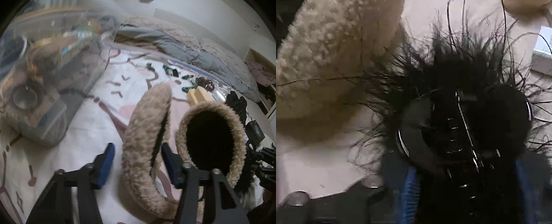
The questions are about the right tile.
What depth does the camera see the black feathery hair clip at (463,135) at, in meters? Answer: About 0.105 m from the camera.
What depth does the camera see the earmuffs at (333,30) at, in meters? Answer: About 0.137 m from the camera.
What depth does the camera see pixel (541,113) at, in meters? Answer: About 0.160 m from the camera.
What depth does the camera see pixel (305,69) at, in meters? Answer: About 0.145 m from the camera.
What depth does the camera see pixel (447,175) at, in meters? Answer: About 0.103 m from the camera.
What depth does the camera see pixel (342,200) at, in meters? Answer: About 0.078 m from the camera.
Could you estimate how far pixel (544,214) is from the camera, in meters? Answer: Somewhere near 0.065 m.
